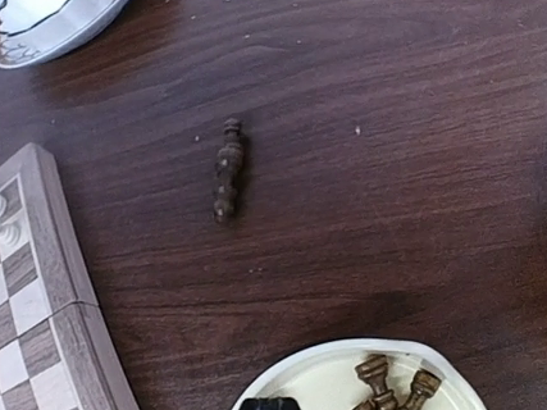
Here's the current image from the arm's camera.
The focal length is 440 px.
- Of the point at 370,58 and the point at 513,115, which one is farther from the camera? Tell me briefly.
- The point at 370,58 is deeper.
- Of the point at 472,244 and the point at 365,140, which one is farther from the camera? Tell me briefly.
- The point at 365,140 is deeper.
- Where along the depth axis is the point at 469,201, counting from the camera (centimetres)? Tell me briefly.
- The point at 469,201 sits about 22.6 cm away.
